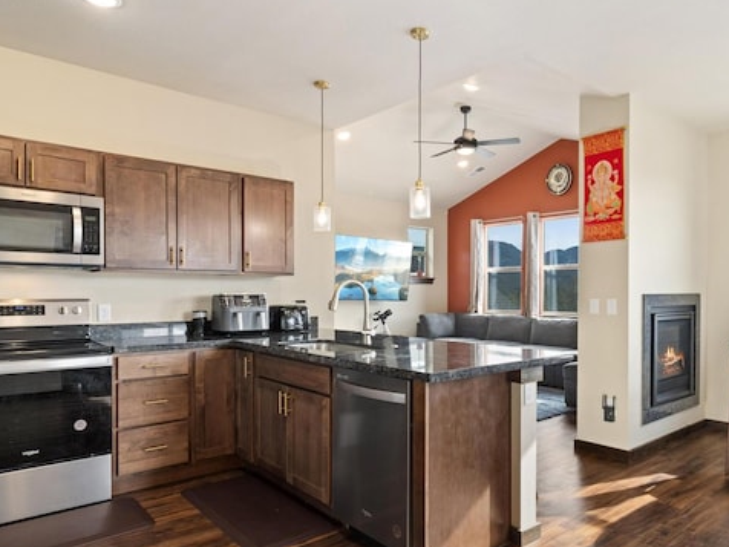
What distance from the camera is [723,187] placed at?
15.6 ft

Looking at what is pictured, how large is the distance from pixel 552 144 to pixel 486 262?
206cm

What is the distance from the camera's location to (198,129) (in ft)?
13.0

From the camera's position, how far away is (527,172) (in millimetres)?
7985

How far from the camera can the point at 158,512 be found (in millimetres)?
2818

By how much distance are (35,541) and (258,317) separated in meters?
1.94

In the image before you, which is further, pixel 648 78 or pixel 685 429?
pixel 685 429

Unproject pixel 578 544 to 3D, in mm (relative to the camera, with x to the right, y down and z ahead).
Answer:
(1032, 1312, 2495)

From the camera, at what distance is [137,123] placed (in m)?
3.68

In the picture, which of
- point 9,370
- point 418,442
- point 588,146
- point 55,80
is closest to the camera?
point 418,442

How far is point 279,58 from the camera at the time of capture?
333cm

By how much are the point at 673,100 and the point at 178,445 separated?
14.2ft

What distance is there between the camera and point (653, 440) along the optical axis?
161 inches

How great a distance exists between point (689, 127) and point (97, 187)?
4.72 meters

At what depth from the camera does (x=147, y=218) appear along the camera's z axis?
3451 millimetres

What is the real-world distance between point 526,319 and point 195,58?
5863 mm

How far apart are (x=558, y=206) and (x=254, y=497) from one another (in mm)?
6107

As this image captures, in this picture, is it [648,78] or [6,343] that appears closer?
[6,343]

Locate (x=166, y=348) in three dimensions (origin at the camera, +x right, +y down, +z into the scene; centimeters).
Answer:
(-124, 47, 322)

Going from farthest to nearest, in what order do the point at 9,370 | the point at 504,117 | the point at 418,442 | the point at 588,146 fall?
1. the point at 504,117
2. the point at 588,146
3. the point at 9,370
4. the point at 418,442

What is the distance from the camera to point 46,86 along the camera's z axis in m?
3.32

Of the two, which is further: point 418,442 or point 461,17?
point 461,17

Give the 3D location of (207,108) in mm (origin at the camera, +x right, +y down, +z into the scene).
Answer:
(-1191, -1247, 4018)
